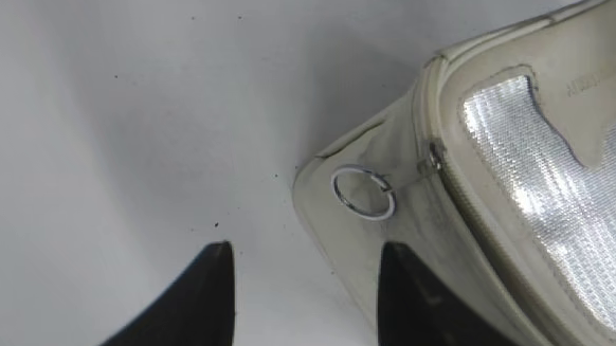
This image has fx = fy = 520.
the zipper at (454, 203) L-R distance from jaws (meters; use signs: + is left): -0.05
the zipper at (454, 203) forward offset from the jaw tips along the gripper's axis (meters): 0.07
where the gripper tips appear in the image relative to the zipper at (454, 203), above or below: below
